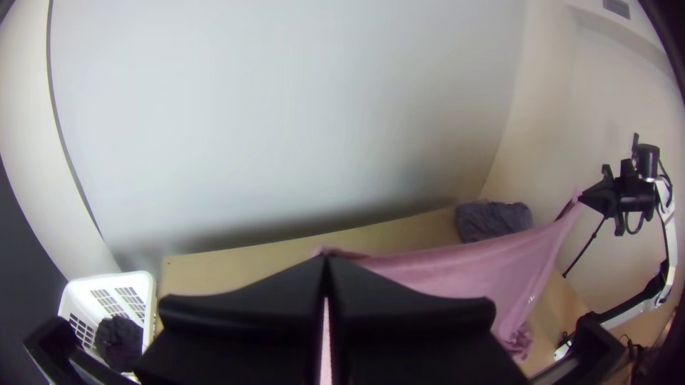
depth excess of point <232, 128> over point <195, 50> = 6 in
